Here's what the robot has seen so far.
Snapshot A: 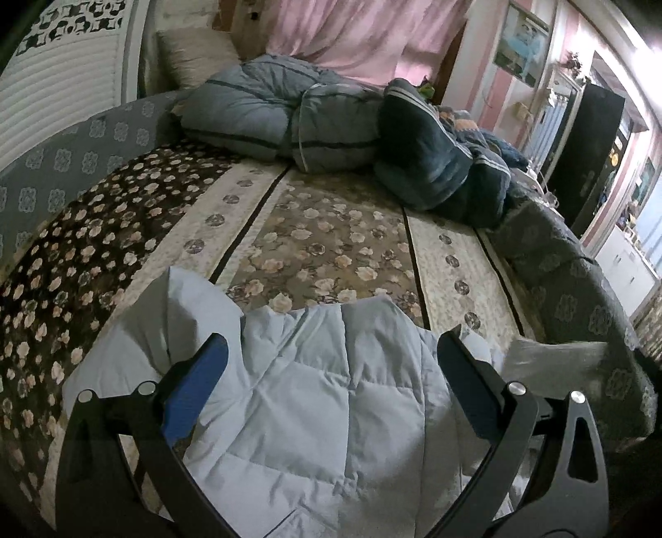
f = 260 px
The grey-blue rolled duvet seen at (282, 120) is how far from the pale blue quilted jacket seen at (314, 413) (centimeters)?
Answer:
89.4 cm
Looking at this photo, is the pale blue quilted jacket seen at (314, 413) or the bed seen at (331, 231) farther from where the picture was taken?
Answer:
The bed
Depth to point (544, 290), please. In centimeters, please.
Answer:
53.6 cm
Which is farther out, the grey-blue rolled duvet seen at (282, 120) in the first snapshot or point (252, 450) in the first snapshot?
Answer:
The grey-blue rolled duvet seen at (282, 120) in the first snapshot
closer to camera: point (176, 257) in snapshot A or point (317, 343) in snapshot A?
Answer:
Point (317, 343) in snapshot A
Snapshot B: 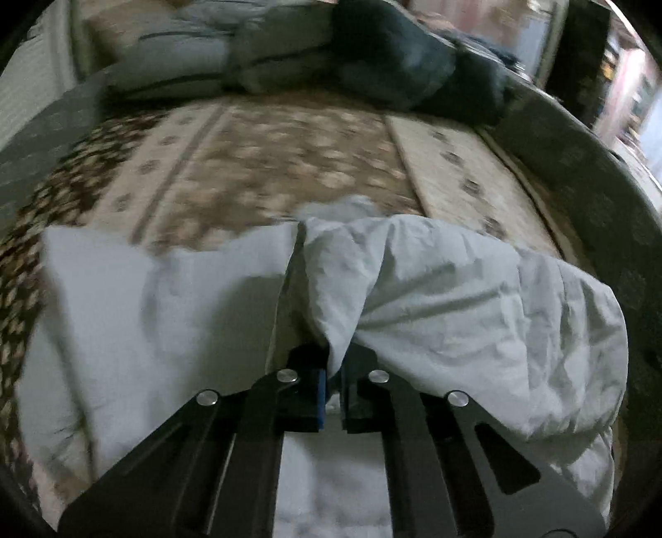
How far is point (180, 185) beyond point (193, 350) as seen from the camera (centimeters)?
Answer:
19.2 cm
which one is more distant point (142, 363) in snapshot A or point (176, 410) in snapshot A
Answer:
Point (142, 363) in snapshot A
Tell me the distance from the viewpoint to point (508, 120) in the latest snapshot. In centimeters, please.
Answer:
53.3 cm
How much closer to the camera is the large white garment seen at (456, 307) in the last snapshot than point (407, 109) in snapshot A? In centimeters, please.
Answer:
55.4 cm
